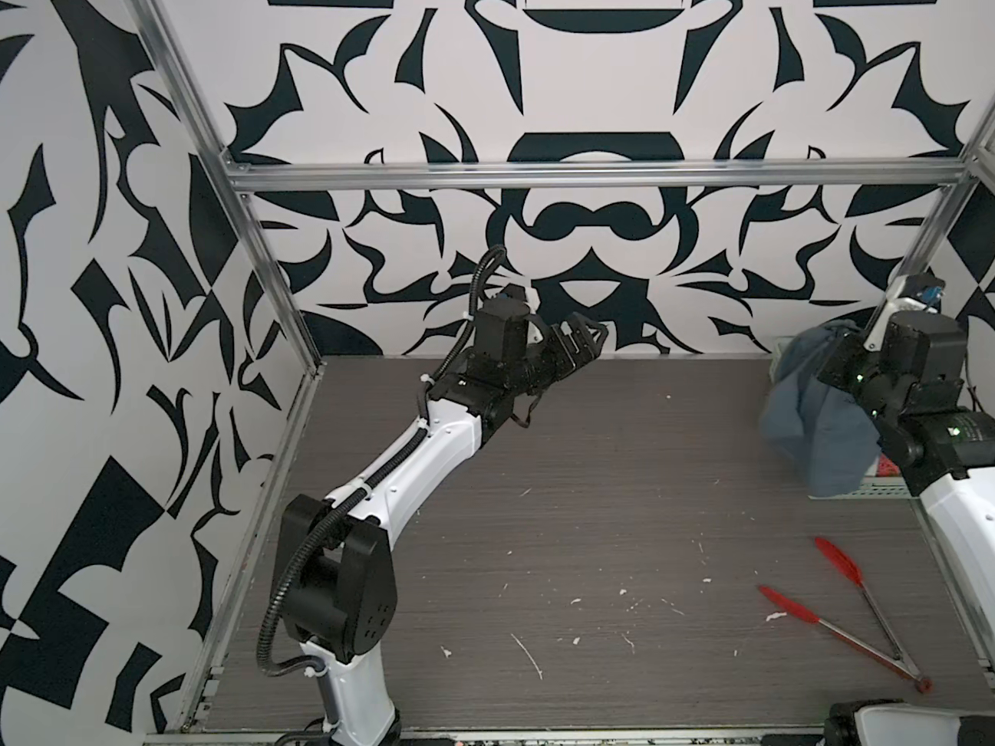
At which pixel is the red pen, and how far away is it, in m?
(843, 563), 0.927 m
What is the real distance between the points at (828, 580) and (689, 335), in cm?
56.7
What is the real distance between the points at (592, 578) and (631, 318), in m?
0.551
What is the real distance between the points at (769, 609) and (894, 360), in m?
0.485
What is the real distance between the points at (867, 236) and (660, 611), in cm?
76.6
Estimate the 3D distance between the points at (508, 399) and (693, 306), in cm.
65.2
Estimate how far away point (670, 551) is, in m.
0.955
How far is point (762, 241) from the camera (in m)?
1.075
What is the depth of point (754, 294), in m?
1.180
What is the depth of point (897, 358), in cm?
54.4
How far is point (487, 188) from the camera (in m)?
0.998
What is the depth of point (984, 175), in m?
0.893
